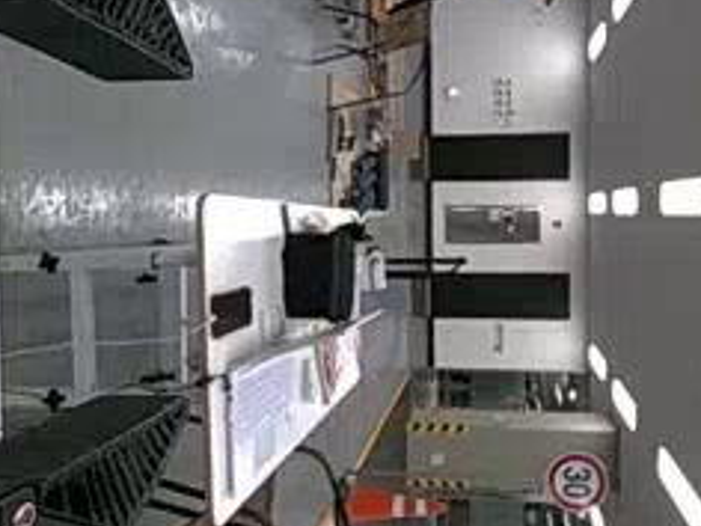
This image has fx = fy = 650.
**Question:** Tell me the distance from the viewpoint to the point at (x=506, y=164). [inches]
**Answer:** It's 382.4 inches away.

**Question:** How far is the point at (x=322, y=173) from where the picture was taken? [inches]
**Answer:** Roughly 174.8 inches.

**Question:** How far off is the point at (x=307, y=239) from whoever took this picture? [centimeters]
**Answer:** I'd estimate 153.9 centimeters.

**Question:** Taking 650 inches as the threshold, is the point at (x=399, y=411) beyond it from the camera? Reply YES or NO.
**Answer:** NO

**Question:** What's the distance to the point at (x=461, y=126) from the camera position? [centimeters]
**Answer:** 977.6 centimeters.

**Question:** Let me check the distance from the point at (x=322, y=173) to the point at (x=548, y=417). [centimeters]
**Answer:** ~509.7 centimeters

